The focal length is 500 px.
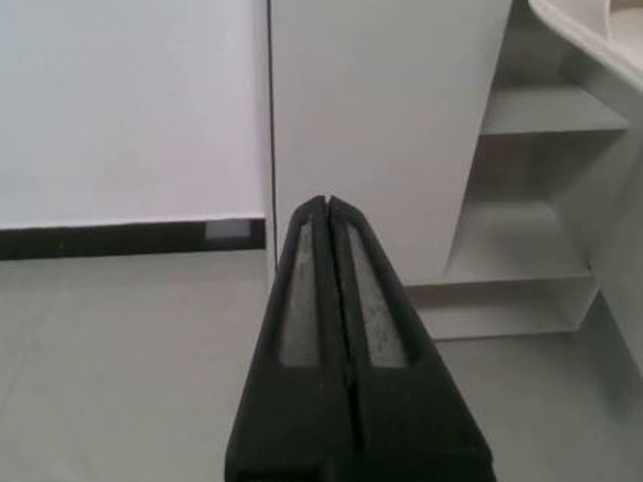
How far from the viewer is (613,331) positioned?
0.837m

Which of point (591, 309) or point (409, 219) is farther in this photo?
point (591, 309)

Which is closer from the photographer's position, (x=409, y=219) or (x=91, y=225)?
(x=409, y=219)

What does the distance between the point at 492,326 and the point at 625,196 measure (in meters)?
0.289

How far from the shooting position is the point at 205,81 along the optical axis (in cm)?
73.0

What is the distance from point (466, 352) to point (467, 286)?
111mm

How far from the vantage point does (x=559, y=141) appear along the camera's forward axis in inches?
30.63

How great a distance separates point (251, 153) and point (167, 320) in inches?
11.95

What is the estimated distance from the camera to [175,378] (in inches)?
27.83

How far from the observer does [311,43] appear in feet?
1.566

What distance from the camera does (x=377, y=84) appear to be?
0.515m

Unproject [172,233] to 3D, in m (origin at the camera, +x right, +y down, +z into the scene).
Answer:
(-0.271, -0.014, 0.865)

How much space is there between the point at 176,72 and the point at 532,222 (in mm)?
588

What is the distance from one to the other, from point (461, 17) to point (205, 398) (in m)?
0.570

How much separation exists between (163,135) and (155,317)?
0.293 meters

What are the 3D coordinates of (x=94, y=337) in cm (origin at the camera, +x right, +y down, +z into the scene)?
(-35.9, 15.1, 74.7)

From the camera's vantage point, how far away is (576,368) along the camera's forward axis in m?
0.789

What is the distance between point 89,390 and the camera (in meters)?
0.680

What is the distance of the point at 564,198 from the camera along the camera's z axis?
2.534 ft

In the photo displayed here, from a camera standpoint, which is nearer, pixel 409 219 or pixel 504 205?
pixel 409 219

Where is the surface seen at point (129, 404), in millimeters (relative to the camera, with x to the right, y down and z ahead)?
(-271, 229, 670)
